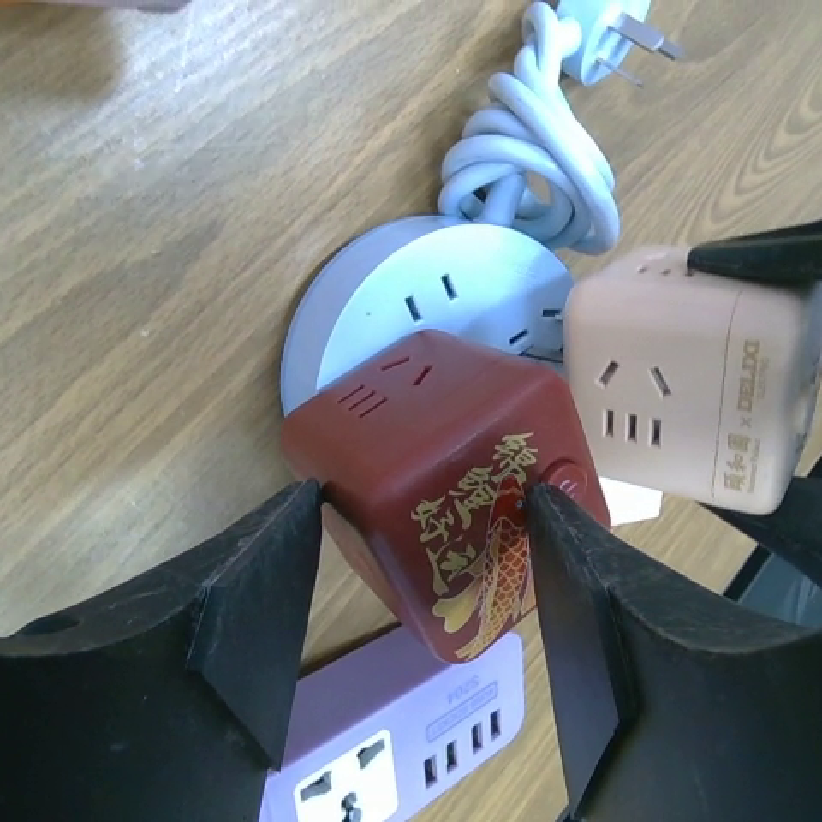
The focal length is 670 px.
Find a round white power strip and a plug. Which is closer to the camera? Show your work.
Round white power strip: at (473, 281), depth ≈ 19.5 cm
Plug: at (694, 369), depth ≈ 15.7 cm
Compare the depths: 15.7 < 19.5
Answer: plug
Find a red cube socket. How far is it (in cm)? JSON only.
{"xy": [423, 446], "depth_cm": 13.5}
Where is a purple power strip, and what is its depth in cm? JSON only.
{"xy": [389, 706], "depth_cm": 20.8}
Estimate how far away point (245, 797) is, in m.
0.098
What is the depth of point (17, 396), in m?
0.167
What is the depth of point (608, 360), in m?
0.170
